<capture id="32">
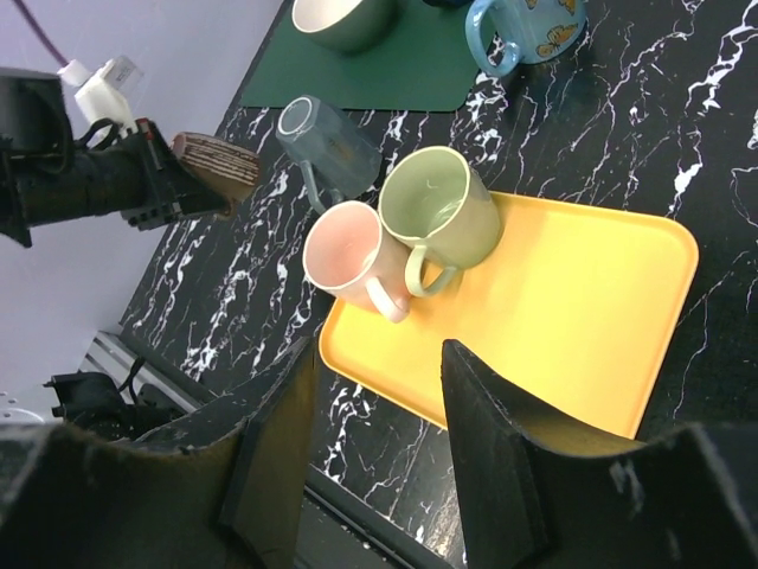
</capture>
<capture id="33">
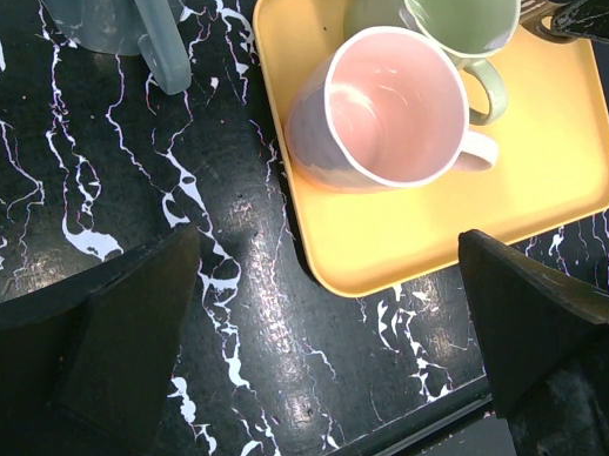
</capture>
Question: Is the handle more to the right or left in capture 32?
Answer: right

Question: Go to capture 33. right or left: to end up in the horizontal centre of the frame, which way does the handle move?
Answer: right

